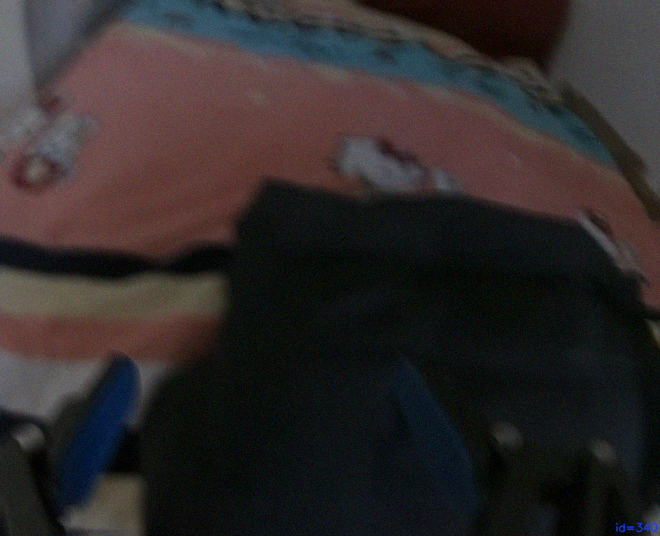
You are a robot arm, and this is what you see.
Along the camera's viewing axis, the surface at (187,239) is 33.9 cm out.
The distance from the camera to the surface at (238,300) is 21.1 cm.
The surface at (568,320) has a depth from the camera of 22.9 cm.
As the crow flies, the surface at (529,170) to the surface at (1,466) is 87.8 cm.
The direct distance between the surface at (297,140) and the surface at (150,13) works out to 58.3 cm.
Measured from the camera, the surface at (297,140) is 50.3 cm away.
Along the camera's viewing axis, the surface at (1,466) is 4.7 cm out.
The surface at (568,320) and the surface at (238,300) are 22.4 cm apart.
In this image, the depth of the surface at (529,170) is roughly 72.4 cm.
